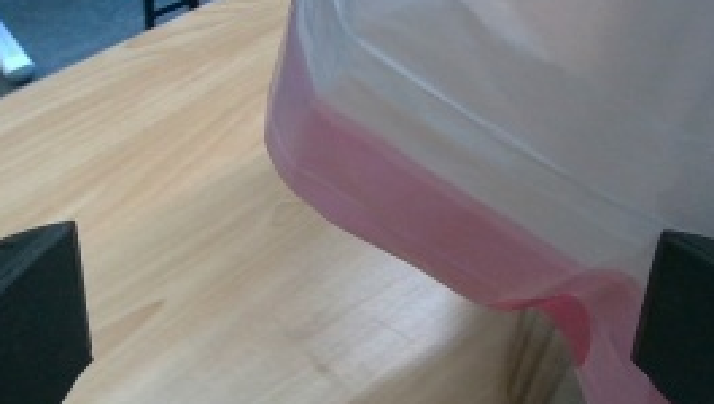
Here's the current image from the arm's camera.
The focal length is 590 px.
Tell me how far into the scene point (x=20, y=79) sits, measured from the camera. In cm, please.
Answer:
133.2
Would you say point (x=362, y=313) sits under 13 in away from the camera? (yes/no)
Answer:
Yes
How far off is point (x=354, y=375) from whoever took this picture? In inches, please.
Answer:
9.2
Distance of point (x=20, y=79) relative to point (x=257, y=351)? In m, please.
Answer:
1.376
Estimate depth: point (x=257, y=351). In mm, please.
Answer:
239
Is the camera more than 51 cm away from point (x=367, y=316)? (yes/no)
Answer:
No
